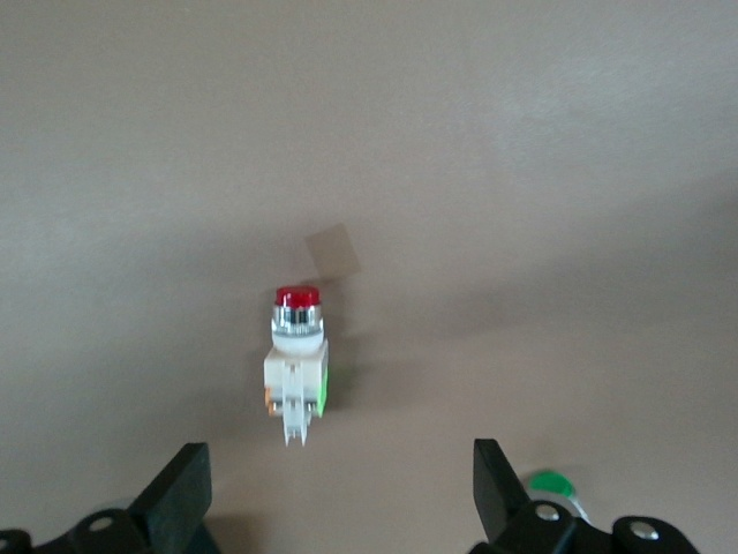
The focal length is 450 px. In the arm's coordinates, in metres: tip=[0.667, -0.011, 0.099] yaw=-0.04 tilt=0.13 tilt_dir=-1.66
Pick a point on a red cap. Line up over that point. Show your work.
Red cap: at (291, 297)
Spot straight below the gripper: (356, 346)
Error right in the picture ≈ -0.033 m
Error up in the picture ≈ 0.038 m
Picture right, in the arm's axes = (cos(yaw), sin(yaw)) = (cos(-0.04), sin(-0.04)) = (0.999, -0.040)
Picture up, in the arm's axes = (-sin(yaw), cos(yaw)) = (0.040, 0.999)
Move = error right * picture right + error up * picture up = -0.033 * (0.999, -0.040) + 0.038 * (0.040, 0.999) = (-0.031, 0.039) m
New position = tip + move = (0.667, -0.011) + (-0.031, 0.039) = (0.636, 0.028) m
Distance to move = sqrt((-0.031)^2 + 0.039^2) = 0.050 m
Lined up before moving (within 0.02 m)? 0.050 >= 0.02, so no
